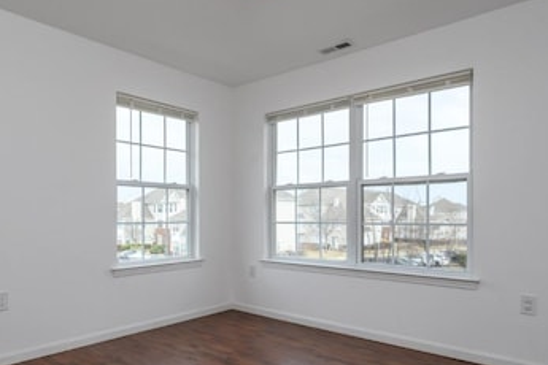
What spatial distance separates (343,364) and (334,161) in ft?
6.43

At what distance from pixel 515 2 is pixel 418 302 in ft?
7.64

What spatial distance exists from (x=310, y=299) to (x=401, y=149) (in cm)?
167

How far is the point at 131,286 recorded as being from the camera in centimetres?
378

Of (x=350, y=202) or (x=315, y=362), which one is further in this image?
(x=350, y=202)

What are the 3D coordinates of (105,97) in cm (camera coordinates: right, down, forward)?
(-151, -74, 373)

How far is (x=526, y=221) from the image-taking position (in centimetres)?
315

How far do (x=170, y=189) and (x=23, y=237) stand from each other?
157 centimetres

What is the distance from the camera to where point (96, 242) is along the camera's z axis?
355 cm

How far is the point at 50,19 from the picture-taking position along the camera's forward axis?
326 cm

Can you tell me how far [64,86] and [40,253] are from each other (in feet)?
4.49

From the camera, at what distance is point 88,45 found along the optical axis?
362 centimetres

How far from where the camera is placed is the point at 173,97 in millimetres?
4355

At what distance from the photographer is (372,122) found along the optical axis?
13.3 ft

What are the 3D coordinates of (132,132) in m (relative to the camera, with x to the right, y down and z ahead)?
(-1.37, -0.47, 4.03)

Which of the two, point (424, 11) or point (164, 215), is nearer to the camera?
point (424, 11)

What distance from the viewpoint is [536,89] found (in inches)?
126

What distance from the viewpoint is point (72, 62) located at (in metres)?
3.49

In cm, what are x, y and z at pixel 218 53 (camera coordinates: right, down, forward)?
(-53, -118, 401)

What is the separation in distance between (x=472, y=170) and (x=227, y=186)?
2550 mm

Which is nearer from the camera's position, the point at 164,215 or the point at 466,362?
the point at 466,362
